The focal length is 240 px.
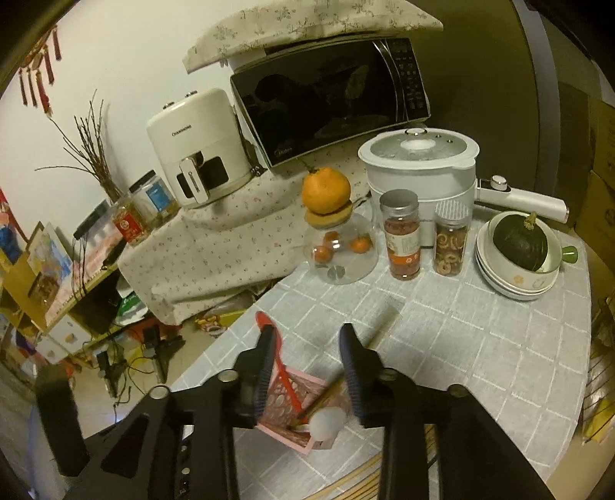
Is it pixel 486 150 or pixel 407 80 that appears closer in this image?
pixel 407 80

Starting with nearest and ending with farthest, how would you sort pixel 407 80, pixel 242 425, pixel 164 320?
pixel 242 425
pixel 407 80
pixel 164 320

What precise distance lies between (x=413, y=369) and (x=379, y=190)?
311 millimetres

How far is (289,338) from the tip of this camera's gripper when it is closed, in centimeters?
29.2

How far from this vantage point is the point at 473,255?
0.384 meters

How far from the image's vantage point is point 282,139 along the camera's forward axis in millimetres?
502

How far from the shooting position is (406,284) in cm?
40.1

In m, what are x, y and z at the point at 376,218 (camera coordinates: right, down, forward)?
(0.147, -0.110, 0.494)

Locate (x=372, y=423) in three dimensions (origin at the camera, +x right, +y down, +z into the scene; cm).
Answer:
(2.2, 5.4, 6.9)

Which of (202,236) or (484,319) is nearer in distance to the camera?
(484,319)

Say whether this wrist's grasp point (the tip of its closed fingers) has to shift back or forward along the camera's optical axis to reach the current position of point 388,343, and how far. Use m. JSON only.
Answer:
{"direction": "forward", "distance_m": 0.210}

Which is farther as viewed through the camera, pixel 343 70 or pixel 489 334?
pixel 343 70

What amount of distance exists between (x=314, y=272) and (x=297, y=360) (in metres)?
0.195

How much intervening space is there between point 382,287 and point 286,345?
0.201 m

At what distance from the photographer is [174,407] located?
62mm

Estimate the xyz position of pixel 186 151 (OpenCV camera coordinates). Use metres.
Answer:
(-0.339, -0.326, 0.532)

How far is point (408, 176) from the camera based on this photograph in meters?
0.335

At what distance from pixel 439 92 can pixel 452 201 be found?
69.3 cm

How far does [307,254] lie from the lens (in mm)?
456

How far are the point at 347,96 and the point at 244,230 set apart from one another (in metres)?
0.479

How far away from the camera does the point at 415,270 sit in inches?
15.15

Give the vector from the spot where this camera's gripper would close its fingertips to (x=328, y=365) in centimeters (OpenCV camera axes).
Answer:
(3.0, 11.4, 21.8)

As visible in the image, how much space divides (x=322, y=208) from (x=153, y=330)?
92.9 centimetres

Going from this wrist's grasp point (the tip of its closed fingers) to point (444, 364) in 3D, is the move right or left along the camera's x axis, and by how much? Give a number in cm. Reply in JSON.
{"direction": "right", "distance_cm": 19.4}

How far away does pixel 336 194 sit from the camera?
0.356 meters

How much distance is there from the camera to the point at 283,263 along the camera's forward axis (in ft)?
2.355

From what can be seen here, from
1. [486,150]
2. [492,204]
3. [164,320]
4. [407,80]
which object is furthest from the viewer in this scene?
[164,320]
